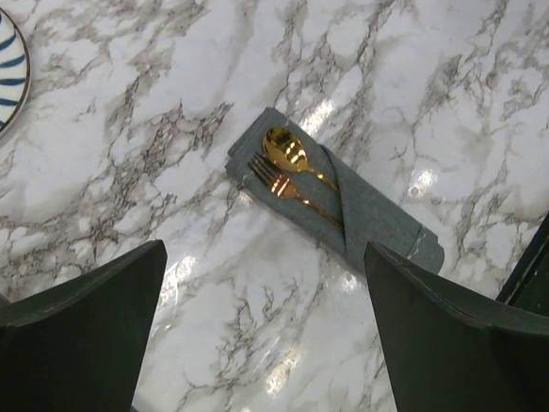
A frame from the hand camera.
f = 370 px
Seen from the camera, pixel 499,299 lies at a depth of 16.7 in.
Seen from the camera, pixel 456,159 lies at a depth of 17.6 in.
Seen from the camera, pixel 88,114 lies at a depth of 15.5 in.
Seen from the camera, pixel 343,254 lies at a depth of 15.3 in.
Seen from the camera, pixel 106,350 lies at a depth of 4.0 in.
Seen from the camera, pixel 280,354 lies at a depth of 14.9 in.
